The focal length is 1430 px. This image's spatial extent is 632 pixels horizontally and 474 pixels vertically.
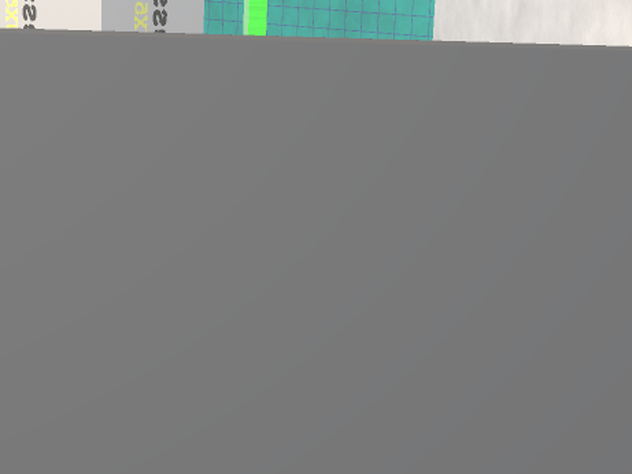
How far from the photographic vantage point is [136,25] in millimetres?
594

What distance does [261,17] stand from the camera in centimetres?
256.3

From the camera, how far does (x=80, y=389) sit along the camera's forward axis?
42.4cm

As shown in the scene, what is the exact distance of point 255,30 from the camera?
8.420 ft

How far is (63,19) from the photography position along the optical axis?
59.2cm

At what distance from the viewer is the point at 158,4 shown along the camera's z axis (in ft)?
1.98

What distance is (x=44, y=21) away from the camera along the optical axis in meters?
0.60

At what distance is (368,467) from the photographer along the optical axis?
443 millimetres

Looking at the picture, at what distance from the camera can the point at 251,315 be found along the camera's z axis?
1.403 ft
